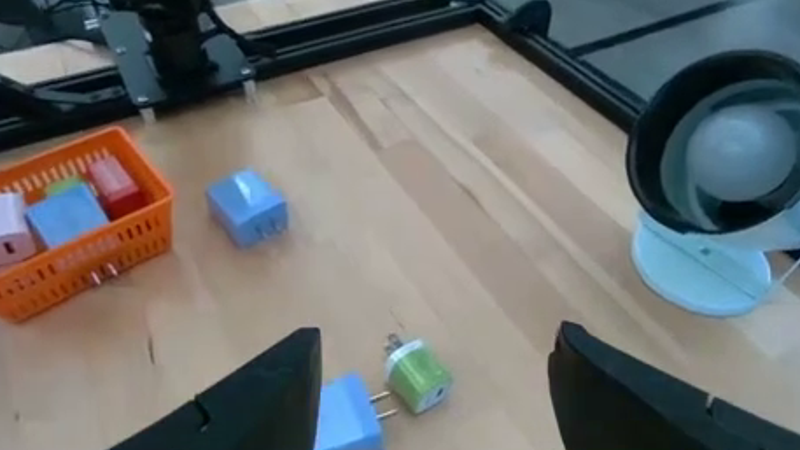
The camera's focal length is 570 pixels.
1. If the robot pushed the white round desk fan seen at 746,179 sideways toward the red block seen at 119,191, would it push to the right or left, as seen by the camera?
Left
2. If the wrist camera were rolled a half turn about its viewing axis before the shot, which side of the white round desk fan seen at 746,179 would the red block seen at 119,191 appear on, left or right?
Right
